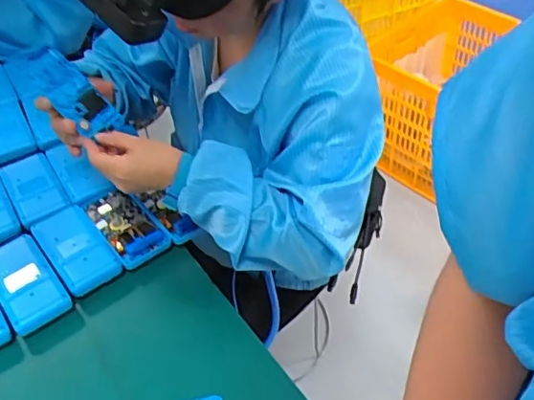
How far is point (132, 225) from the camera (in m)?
0.748
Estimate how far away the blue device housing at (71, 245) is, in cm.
73.6
